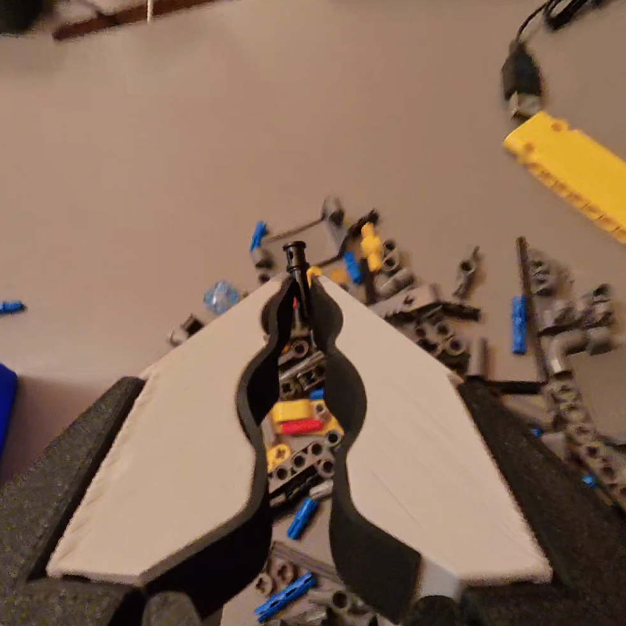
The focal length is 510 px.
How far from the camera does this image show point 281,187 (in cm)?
26.1

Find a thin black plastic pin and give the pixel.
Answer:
(296, 268)

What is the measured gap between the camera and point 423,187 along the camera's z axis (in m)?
0.24

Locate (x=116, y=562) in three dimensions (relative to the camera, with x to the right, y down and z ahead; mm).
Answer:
(-25, 32, 64)

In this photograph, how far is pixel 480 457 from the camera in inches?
3.14

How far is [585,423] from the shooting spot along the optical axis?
0.605ft

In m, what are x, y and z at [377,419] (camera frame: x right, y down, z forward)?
(0.011, 0.019, 0.087)

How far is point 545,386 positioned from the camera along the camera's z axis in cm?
19.3

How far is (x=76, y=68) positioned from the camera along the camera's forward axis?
331 millimetres

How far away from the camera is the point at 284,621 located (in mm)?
172

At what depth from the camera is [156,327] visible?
0.24m
